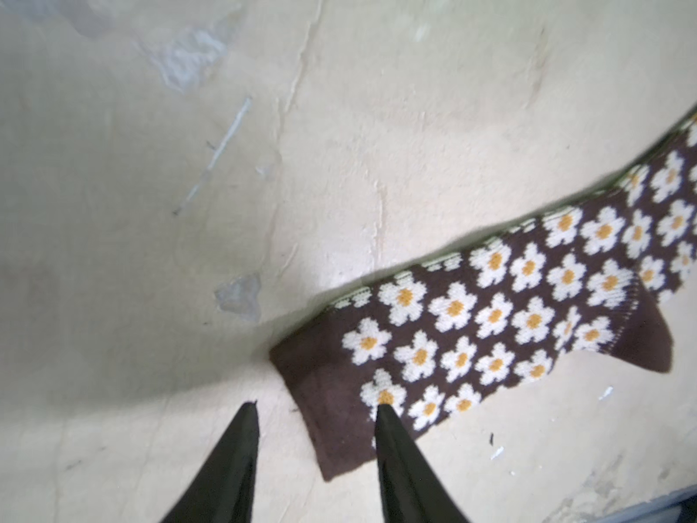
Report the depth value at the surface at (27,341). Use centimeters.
8.1
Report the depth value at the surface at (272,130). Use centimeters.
8.9
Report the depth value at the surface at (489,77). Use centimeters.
10.8
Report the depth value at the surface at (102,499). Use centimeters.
10.2
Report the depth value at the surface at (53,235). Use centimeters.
7.7
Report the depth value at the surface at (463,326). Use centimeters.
12.9
